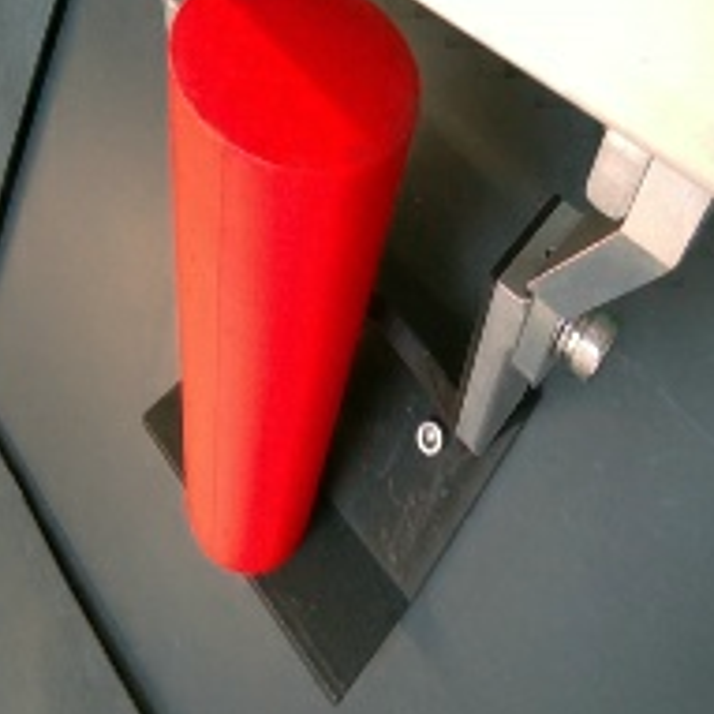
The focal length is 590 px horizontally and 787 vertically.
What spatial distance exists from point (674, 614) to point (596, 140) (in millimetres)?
117

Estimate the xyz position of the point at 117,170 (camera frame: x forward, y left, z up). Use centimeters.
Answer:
(29.7, 12.5, 7.3)

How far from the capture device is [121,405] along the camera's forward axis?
0.303 m

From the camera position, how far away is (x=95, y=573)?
1.052 ft

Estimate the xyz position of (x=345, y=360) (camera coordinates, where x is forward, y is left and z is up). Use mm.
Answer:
(150, 3, -1)

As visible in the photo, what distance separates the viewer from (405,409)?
0.733 feet

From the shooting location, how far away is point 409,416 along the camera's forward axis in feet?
0.731

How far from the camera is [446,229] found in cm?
22.0

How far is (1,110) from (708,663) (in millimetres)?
380

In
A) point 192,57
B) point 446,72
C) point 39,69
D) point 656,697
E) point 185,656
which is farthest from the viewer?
point 39,69

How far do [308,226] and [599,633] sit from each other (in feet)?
0.518

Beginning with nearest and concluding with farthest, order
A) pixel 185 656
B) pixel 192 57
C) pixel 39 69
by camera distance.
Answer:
pixel 192 57
pixel 185 656
pixel 39 69

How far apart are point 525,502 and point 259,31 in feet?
0.498

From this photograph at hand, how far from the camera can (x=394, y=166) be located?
0.111 metres

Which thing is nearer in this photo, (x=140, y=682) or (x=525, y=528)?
(x=525, y=528)

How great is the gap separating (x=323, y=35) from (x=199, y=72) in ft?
0.087

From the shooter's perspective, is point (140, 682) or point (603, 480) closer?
point (603, 480)

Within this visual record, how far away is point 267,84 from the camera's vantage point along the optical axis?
0.108 m

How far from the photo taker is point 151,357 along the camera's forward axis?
29.2 cm

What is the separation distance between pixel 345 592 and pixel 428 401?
0.208 feet

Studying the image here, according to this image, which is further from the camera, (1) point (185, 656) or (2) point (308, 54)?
(1) point (185, 656)

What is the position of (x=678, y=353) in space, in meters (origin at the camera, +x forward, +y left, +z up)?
(0.188, -0.100, 0.001)

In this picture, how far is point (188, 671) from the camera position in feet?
0.951
